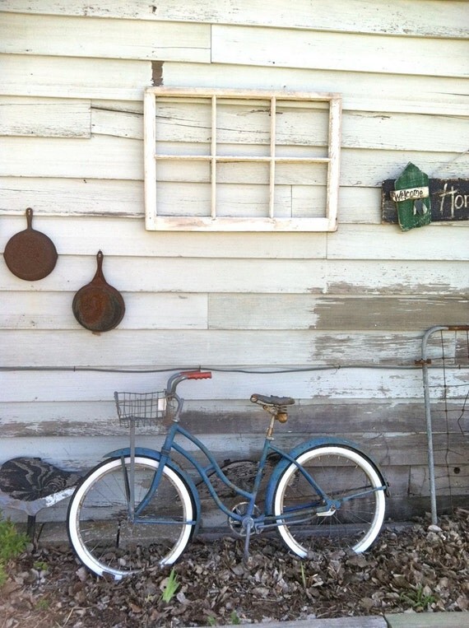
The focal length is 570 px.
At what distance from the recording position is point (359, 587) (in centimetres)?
310

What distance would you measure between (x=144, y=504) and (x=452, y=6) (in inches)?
135

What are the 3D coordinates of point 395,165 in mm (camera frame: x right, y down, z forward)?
(991, -912, 3488)

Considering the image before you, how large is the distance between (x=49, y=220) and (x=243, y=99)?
52.5 inches

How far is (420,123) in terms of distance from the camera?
346 centimetres

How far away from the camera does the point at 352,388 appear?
365cm

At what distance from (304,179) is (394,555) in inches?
90.1

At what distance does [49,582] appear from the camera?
3.12 meters

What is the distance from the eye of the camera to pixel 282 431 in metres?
3.62

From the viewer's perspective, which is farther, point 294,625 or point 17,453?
point 17,453

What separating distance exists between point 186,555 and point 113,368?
1.19m

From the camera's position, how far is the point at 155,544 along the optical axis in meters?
3.40

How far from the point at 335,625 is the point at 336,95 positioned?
284 centimetres

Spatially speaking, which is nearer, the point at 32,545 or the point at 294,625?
the point at 294,625

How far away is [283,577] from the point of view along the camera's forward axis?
10.3 feet

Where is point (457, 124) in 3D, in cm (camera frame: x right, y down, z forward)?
(137, -117, 349)

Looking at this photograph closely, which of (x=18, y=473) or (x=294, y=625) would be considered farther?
(x=18, y=473)

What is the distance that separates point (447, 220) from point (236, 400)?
1.74 metres

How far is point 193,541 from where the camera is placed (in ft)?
11.6

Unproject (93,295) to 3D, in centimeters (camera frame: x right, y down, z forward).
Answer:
(-83, -11, 332)

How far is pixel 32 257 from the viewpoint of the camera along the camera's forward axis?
329 centimetres
